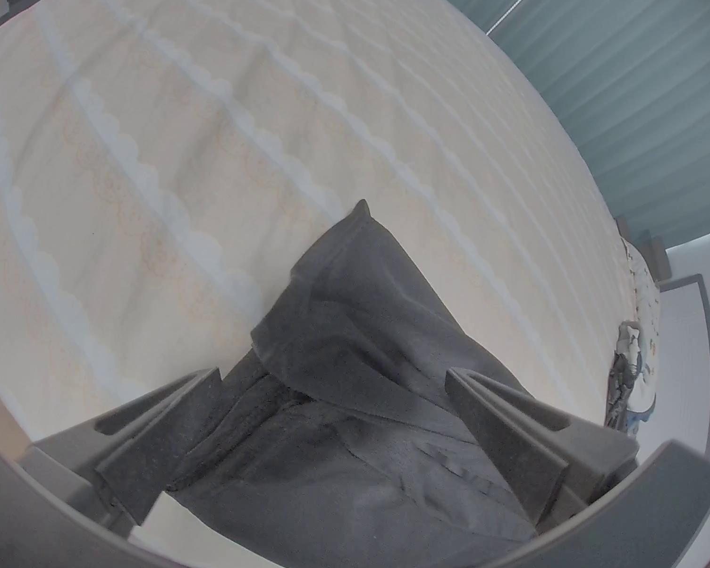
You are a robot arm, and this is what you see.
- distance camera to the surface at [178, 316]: 10.1 cm
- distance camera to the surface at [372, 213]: 16.9 cm
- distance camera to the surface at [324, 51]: 18.0 cm
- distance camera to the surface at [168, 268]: 10.2 cm
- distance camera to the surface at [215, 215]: 11.8 cm
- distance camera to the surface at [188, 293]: 10.6 cm
